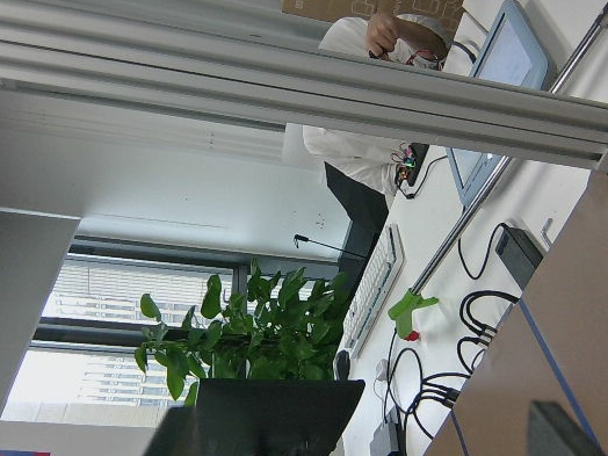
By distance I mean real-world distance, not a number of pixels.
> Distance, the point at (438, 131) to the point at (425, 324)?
Approx. 71.1 centimeters
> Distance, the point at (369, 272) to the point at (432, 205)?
Approx. 34.6 centimeters
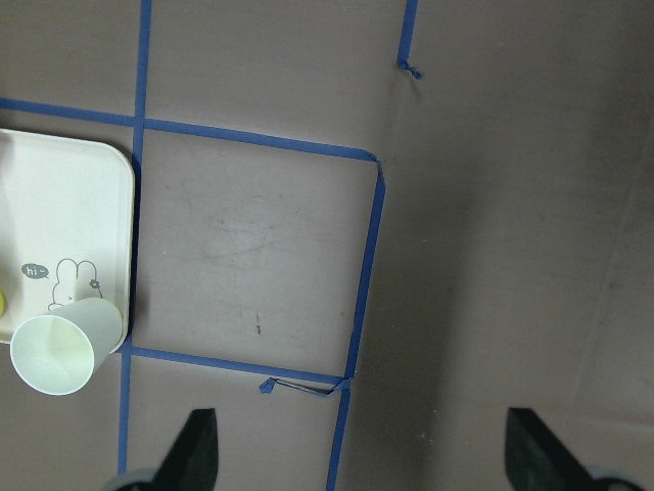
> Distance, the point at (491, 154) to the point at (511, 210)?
Approx. 5.8 centimeters
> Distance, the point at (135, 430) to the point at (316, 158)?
Approx. 36.3 centimeters
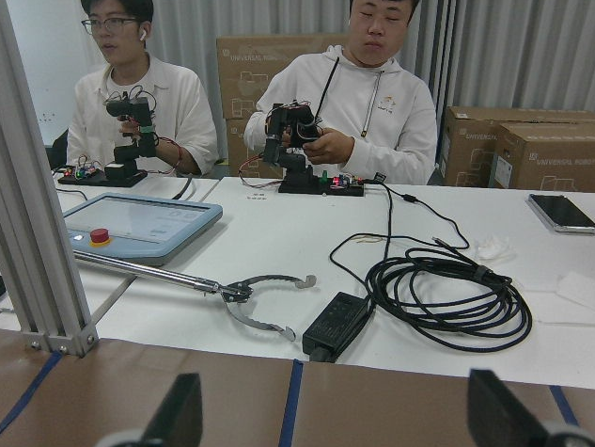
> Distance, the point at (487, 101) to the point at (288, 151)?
Approx. 242.9 centimeters
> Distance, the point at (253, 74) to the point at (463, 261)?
Approx. 225.6 centimeters
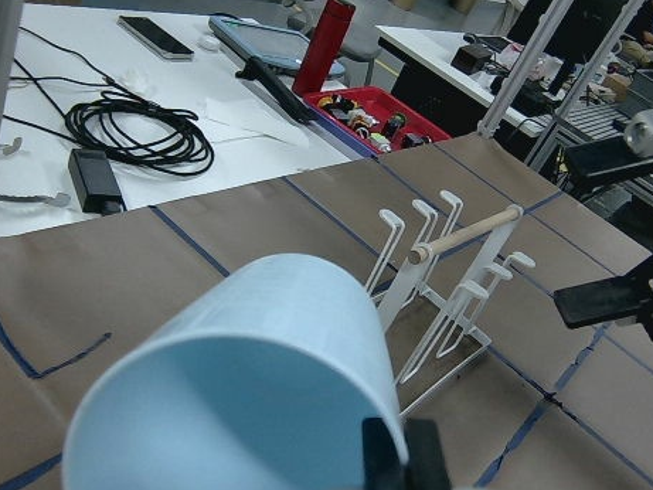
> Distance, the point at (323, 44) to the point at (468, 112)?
Approx. 90.8 centimeters
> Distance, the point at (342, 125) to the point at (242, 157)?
Approx. 28.6 centimeters
